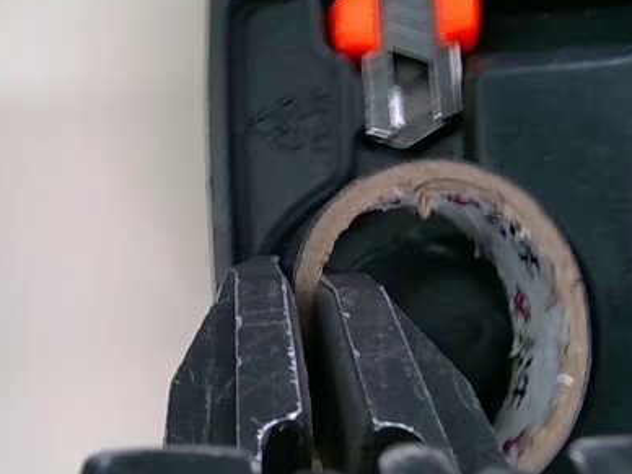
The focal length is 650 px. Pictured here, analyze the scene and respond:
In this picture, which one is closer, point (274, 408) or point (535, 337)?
point (274, 408)

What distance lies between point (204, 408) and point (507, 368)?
60 mm

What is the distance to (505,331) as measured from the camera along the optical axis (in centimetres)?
10.7

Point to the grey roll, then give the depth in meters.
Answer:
[453, 310], 0.109 meters

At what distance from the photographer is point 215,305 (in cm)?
8.3

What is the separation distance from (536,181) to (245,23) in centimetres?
6.3

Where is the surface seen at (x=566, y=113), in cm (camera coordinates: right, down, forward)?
(4.3, -2.1, 11.7)

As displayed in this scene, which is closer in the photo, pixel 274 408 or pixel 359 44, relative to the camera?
pixel 274 408

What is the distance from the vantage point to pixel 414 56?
129 mm

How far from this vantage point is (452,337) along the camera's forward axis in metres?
0.109

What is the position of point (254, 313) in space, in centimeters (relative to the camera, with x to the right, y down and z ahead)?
(-0.7, 0.9, 7.8)

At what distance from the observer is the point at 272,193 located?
0.122 meters

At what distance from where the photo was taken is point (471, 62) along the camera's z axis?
0.425 ft

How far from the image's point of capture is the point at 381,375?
6.8 cm

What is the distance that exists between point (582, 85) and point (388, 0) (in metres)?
0.040

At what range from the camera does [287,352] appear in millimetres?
70

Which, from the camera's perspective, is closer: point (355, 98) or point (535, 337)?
point (535, 337)
